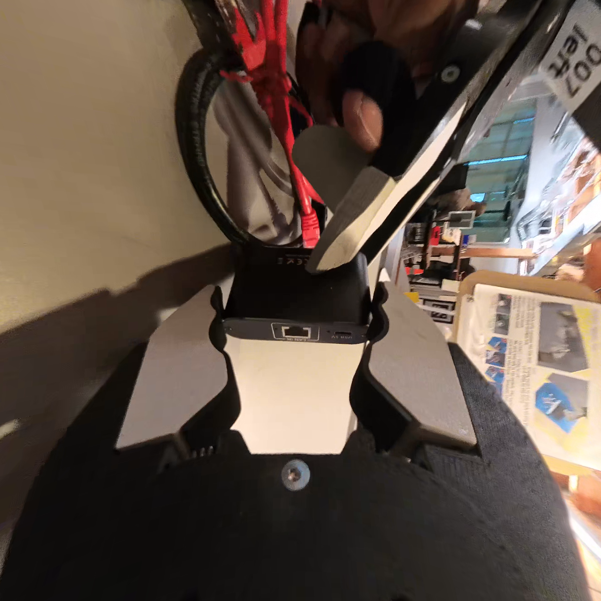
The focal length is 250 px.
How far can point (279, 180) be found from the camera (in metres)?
0.184

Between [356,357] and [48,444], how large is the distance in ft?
1.244

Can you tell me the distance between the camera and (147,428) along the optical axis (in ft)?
0.204

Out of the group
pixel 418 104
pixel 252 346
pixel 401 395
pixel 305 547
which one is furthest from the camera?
pixel 252 346

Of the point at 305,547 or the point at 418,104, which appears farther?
the point at 418,104

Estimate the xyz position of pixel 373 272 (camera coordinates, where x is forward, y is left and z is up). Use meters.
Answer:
(0.452, -0.132, 0.050)

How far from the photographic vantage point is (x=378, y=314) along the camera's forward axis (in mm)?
104

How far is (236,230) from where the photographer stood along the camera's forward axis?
0.455ft

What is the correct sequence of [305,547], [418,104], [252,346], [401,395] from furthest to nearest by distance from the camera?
[252,346]
[418,104]
[401,395]
[305,547]

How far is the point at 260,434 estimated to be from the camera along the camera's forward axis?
203 millimetres

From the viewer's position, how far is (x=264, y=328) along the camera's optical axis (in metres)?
0.124

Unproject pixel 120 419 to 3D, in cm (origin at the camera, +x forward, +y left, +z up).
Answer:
(6.4, 4.6, -3.0)

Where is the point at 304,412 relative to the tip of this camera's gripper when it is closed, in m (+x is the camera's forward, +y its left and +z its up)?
(0.126, -0.005, -0.129)

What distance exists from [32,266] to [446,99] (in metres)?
0.152

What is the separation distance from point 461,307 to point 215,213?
1.777 ft

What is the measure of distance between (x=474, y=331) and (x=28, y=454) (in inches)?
23.55

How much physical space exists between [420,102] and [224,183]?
9.9cm

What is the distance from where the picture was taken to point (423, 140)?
96 millimetres

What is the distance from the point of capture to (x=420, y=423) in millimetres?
63

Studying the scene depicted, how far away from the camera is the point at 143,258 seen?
109 mm

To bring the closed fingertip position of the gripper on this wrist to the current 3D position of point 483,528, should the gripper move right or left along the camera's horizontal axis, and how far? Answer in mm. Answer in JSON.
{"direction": "right", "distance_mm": 32}

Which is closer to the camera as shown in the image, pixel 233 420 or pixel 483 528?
pixel 483 528

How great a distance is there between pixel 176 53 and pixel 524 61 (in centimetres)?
15.2

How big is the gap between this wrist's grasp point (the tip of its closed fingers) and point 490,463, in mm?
108

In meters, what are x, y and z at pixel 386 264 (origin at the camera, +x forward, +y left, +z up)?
(0.539, -0.184, 0.077)

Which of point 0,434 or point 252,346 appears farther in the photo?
point 252,346

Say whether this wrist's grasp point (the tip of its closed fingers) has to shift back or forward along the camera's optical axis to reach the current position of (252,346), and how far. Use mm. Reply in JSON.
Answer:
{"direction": "forward", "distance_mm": 37}
